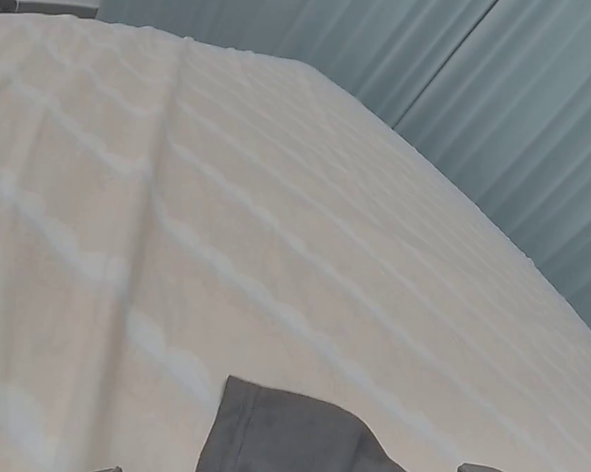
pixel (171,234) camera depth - 21 centimeters
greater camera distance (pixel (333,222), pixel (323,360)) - pixel (333,222)
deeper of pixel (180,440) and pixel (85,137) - pixel (85,137)
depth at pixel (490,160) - 124 centimeters
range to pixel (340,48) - 131 centimeters
